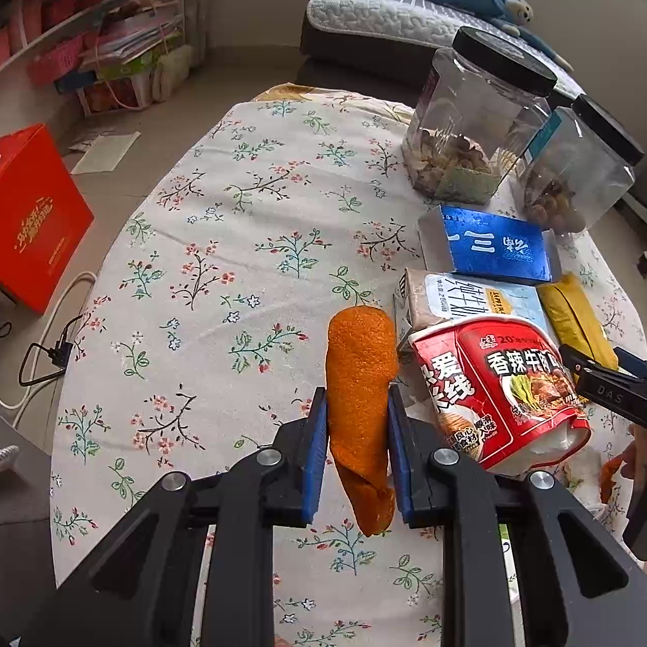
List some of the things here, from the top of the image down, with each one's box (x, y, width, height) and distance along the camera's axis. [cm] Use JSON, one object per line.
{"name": "clear plastic jar", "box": [402, 27, 154, 178], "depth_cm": 18.9}
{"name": "clear plastic jar", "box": [512, 95, 131, 139], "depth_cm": 21.8}
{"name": "blue box", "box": [418, 206, 143, 79], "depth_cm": 22.1}
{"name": "red instant noodle cup", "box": [409, 314, 182, 161], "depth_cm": 14.7}

